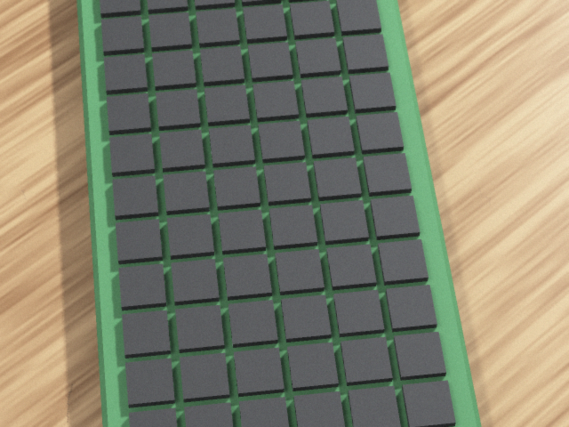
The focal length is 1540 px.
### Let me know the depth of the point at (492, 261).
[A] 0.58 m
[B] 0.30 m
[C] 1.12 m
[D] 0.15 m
A

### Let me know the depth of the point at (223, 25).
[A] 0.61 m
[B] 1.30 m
A

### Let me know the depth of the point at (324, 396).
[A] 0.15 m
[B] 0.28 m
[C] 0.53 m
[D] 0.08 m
C

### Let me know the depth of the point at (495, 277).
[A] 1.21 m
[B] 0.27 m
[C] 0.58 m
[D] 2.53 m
C

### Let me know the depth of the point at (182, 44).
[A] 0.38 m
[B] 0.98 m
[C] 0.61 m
C

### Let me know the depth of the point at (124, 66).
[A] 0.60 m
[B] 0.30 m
A

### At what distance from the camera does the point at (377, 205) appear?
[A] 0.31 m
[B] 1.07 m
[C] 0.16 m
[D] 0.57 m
D

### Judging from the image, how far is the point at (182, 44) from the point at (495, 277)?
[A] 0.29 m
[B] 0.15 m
B

